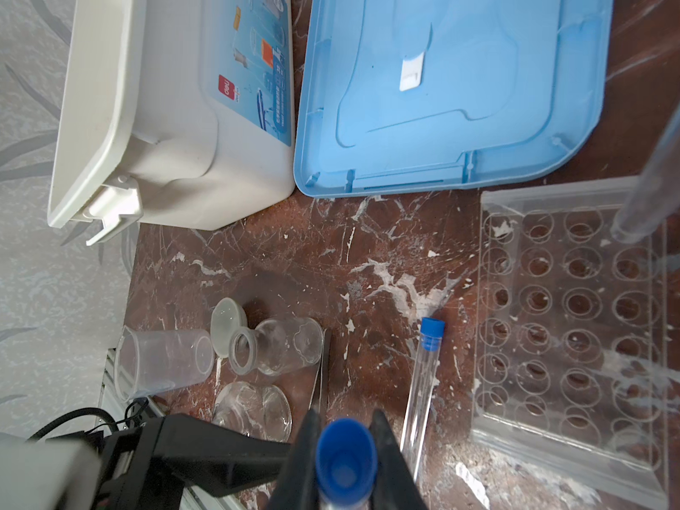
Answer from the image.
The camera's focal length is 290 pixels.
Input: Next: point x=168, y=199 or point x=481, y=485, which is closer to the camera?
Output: point x=481, y=485
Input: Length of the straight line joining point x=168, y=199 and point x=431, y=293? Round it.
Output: approx. 10 inches
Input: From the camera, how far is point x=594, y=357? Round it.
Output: approx. 6 inches
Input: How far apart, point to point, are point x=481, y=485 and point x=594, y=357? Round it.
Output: approx. 4 inches
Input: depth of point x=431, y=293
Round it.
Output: approx. 9 inches
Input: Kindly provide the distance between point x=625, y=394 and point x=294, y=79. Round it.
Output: approx. 15 inches
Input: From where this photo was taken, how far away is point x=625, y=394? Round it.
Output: approx. 6 inches
